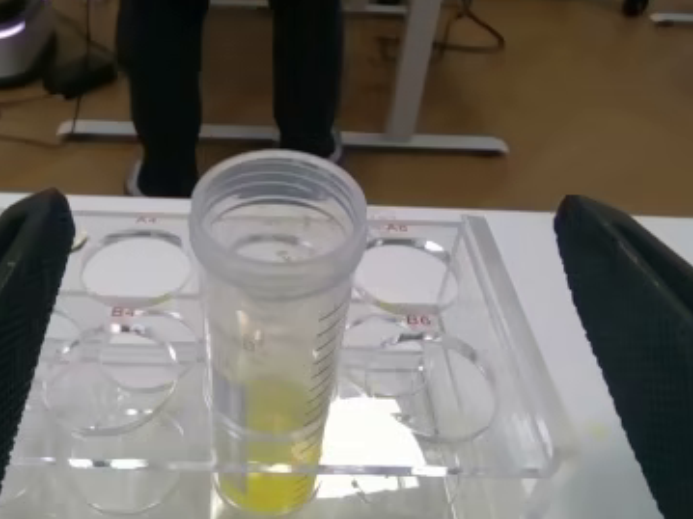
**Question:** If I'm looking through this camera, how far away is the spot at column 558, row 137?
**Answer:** 183.4 cm

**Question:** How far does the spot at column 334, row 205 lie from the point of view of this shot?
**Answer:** 11.2 cm

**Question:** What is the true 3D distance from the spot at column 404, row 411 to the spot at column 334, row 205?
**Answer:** 12.1 cm

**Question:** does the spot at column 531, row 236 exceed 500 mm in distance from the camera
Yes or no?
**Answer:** no

